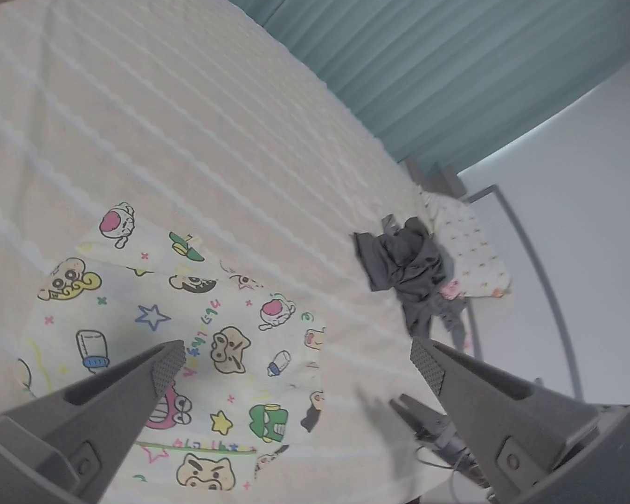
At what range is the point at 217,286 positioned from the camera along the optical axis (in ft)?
0.76

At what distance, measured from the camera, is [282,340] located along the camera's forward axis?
0.891 ft

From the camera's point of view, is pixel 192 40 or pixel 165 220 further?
pixel 192 40

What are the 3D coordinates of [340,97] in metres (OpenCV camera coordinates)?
(0.170, -0.930, 1.292)

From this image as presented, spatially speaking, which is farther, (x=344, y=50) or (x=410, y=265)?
(x=344, y=50)

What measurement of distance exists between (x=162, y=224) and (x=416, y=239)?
0.57 metres

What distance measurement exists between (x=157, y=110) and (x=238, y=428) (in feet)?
1.41

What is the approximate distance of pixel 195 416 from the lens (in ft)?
0.54

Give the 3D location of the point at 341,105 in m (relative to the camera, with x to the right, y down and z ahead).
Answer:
(0.136, -0.698, 1.036)

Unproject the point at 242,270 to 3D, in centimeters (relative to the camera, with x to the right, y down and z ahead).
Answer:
(-9.6, 2.5, 31.4)

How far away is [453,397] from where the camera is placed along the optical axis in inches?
2.73

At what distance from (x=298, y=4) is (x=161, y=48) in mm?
1034

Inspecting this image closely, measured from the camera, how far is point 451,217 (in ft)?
4.17

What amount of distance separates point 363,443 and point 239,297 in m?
0.32

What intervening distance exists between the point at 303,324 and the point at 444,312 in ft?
2.29

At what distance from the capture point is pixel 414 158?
168.1cm

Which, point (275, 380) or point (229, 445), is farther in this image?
point (275, 380)

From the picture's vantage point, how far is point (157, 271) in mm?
199

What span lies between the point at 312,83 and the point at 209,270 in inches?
38.51

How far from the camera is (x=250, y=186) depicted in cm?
38.3

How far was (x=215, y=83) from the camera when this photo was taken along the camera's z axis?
417mm

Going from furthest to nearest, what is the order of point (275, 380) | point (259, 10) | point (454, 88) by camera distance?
point (454, 88) > point (259, 10) > point (275, 380)

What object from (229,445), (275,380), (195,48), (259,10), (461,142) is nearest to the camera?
(229,445)
